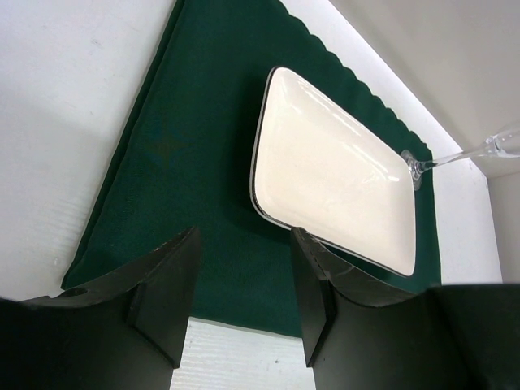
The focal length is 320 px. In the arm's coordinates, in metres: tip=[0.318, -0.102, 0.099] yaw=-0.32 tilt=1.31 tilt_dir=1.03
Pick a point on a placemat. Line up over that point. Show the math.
Placemat: pixel (177, 175)
Spot straight below the gripper: (172, 259)
Offset right in the image ≈ -0.003 m
Offset up in the image ≈ 0.059 m
Image right, in the arm's axes = (cos(yaw), sin(yaw)) = (cos(-0.32), sin(-0.32)) = (0.949, -0.315)
Image up, in the arm's axes = (-sin(yaw), cos(yaw)) = (0.315, 0.949)
Move = offset right × image right + offset up × image up = -0.003 × (0.949, -0.315) + 0.059 × (0.315, 0.949) = (0.016, 0.057) m
Goal = tip + move = (0.318, -0.102) + (0.016, 0.057) = (0.334, -0.045) m
Length of the move = √(0.016² + 0.057²) = 0.059 m
Already lined up (within 0.02 m)? 0.059 ≥ 0.02, so no
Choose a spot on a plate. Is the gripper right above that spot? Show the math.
Plate: pixel (326, 178)
Spot straight below the gripper: (172, 259)
Offset right in the image ≈ 0.156 m
Offset up in the image ≈ 0.096 m
Image right, in the arm's axes = (cos(yaw), sin(yaw)) = (cos(-0.32), sin(-0.32)) = (0.949, -0.315)
Image up, in the arm's axes = (-sin(yaw), cos(yaw)) = (0.315, 0.949)
Move = offset right × image right + offset up × image up = 0.156 × (0.949, -0.315) + 0.096 × (0.315, 0.949) = (0.178, 0.042) m
Goal = tip + move = (0.318, -0.102) + (0.178, 0.042) = (0.496, -0.060) m
Length of the move = √(0.178² + 0.042²) = 0.183 m
Lined up (within 0.02 m)? 0.183 ≥ 0.02, so no
